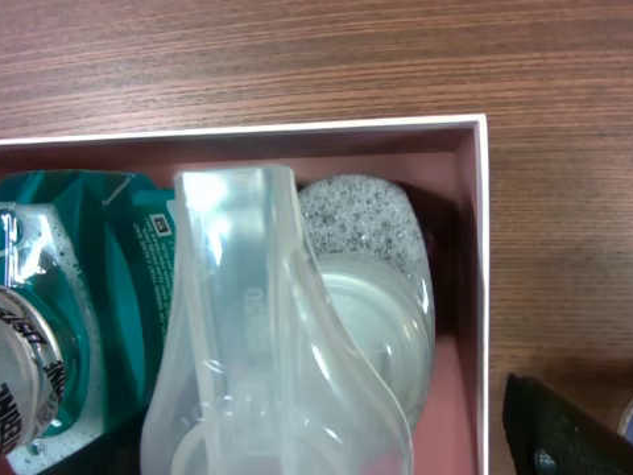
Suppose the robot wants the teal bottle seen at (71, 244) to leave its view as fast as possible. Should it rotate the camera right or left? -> right
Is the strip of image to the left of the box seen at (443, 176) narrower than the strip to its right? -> no
